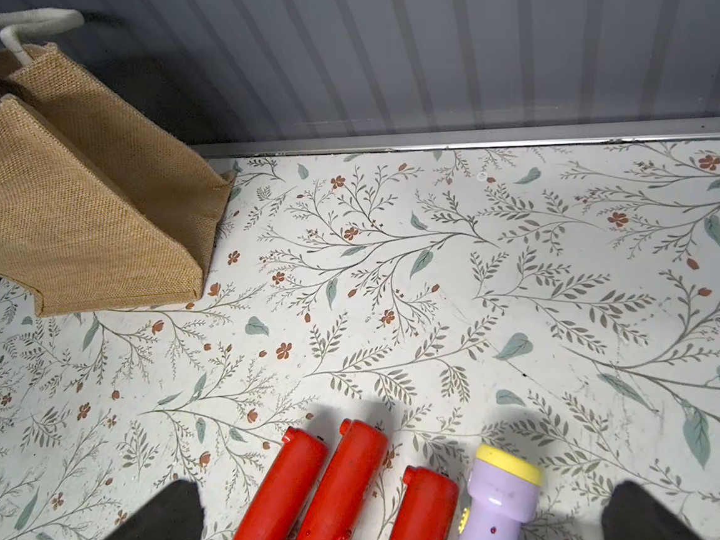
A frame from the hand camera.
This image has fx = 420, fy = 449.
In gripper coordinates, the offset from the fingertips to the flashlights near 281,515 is 3.8 in left, 7.9 in down and 5.4 in forward.
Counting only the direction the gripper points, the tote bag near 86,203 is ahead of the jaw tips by 12.2 in.
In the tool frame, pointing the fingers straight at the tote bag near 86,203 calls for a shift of 11.9 in left and 1.5 in down.
